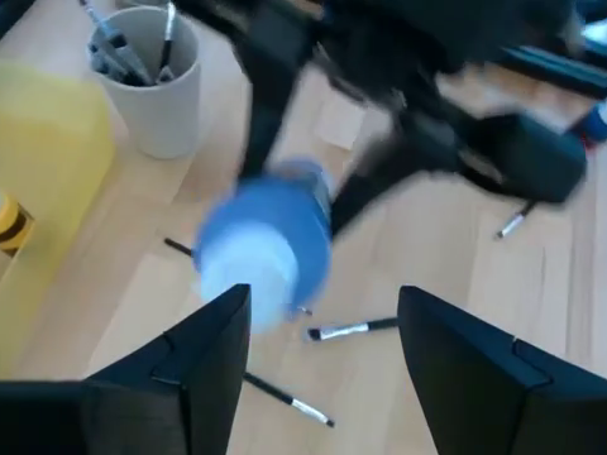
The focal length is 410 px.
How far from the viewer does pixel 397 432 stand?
0.32 metres

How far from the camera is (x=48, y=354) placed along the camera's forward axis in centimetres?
30.1

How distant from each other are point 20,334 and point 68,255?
69 millimetres

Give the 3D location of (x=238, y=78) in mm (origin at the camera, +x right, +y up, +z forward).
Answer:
(-70, 158, 434)

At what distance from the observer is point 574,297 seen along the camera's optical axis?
391 mm

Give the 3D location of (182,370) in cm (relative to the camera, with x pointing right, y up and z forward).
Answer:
(-1.8, -2.2, 6.1)

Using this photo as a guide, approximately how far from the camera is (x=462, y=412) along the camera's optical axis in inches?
2.97

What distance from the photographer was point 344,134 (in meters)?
0.42

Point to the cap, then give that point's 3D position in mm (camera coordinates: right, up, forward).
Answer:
(256, 258), at (-14, -9, 121)

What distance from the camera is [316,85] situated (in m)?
0.45

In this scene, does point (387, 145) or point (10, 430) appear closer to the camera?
point (10, 430)

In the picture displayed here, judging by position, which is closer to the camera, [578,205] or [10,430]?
[10,430]

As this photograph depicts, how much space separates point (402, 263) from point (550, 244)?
157mm

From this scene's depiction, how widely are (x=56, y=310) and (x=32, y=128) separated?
180 mm

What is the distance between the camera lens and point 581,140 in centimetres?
40.2

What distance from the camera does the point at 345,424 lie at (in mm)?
316

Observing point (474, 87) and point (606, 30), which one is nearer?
point (474, 87)

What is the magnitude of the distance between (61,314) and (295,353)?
18.9 centimetres
